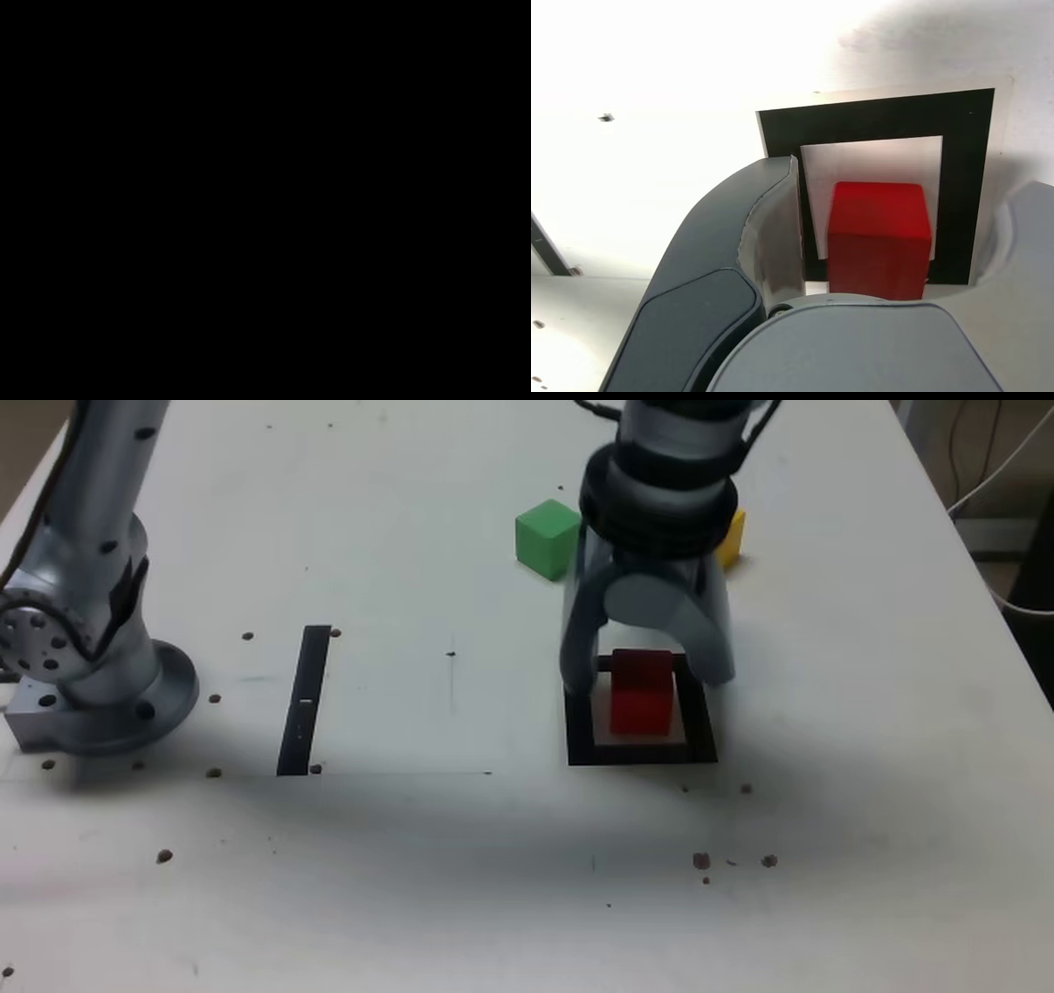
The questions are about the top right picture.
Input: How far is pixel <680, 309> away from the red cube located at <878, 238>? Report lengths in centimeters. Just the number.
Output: 8.4
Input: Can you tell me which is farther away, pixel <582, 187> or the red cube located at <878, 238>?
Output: pixel <582, 187>
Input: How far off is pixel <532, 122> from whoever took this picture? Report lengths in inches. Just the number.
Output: 7.2
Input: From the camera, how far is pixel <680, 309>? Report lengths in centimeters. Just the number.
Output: 6.8
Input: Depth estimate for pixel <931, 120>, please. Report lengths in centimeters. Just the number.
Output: 14.1
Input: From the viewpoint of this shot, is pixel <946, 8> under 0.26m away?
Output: Yes.
